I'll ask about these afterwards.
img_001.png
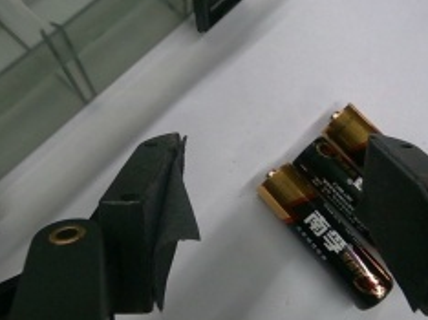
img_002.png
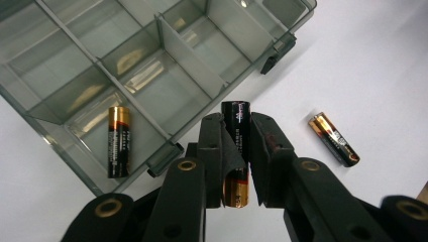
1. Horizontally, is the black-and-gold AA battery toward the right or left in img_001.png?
right
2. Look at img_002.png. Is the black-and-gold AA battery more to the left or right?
left
